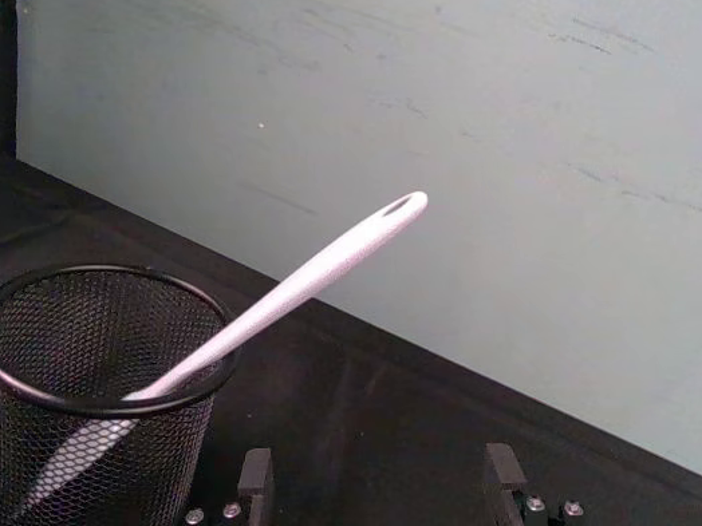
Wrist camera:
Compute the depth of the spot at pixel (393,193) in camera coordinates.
0.720 m
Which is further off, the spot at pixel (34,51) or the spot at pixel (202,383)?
The spot at pixel (34,51)
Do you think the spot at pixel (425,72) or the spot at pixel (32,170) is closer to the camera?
The spot at pixel (32,170)
